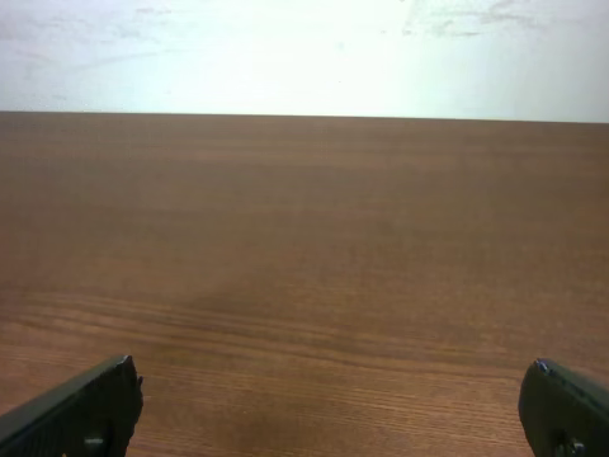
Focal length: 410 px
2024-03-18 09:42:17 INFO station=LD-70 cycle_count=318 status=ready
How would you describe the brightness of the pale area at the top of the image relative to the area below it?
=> The pale area at the top is considerably brighter than the area below it.
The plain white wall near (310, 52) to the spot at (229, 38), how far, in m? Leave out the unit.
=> 0.114
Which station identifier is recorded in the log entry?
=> Station LD-70
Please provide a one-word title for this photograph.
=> Tabletop
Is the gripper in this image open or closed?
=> The gripper is open.
